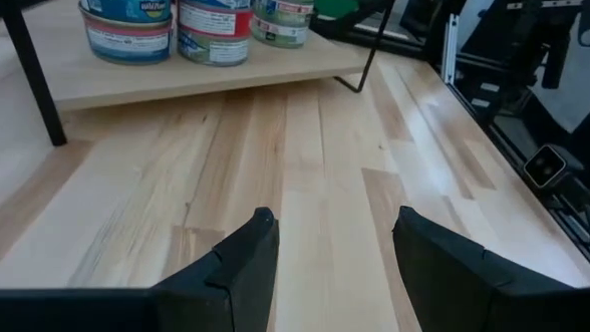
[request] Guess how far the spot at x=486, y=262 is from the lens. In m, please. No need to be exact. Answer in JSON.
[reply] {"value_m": 0.07}
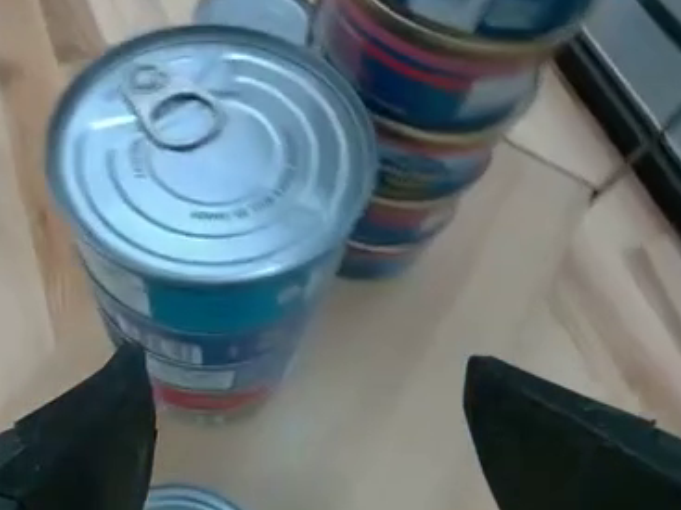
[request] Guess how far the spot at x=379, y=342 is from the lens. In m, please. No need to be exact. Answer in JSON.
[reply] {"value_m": 0.31}
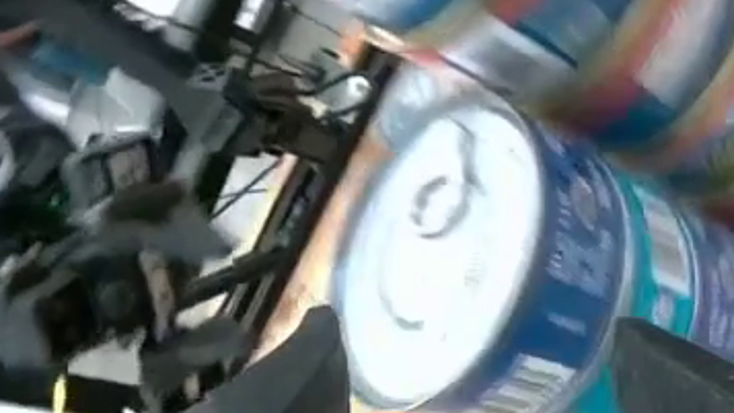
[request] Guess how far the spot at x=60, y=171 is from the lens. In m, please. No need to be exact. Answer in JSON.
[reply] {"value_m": 0.48}
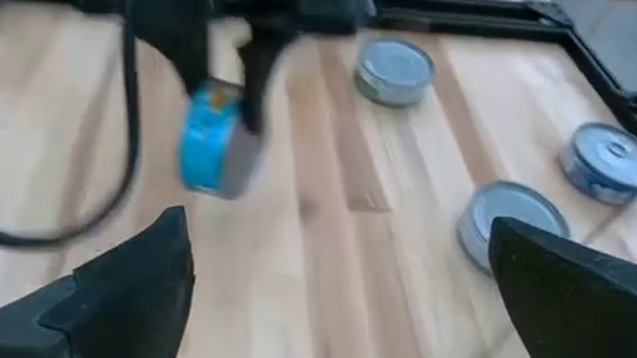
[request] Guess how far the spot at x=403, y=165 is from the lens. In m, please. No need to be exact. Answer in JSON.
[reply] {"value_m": 0.48}
